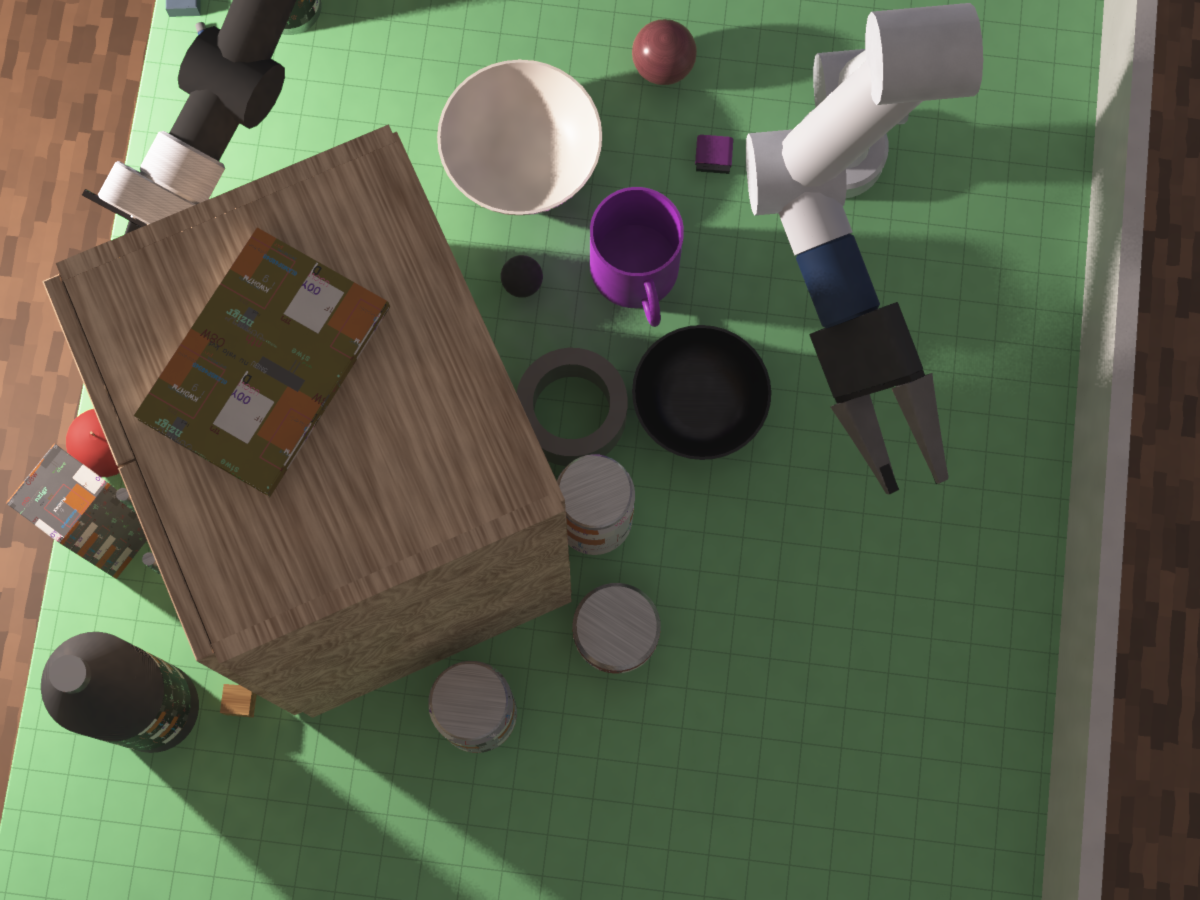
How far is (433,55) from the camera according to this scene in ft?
6.547

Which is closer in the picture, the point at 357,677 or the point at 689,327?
the point at 357,677

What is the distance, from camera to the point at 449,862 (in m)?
1.814

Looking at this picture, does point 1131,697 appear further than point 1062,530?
Yes

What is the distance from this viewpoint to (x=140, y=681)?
5.297 feet

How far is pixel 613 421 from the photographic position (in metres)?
1.860

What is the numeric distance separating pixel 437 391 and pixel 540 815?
1.849ft

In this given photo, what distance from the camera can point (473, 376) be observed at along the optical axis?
142.9cm

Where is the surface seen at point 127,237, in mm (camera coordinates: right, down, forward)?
(-361, -162, 1452)

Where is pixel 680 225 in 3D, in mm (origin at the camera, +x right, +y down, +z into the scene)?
(78, -218, 1844)

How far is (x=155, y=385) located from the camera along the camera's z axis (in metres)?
1.412

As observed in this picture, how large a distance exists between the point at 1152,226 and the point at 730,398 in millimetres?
1023

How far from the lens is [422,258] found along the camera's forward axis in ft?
4.755

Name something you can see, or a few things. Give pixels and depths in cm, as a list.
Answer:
- ball [521,276]: 189.9 cm
- bowl [701,392]: 191.2 cm

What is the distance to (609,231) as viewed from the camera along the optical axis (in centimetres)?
194.6

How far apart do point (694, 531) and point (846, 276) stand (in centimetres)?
33.6

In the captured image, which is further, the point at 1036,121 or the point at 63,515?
the point at 1036,121

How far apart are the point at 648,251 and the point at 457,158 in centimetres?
21.7
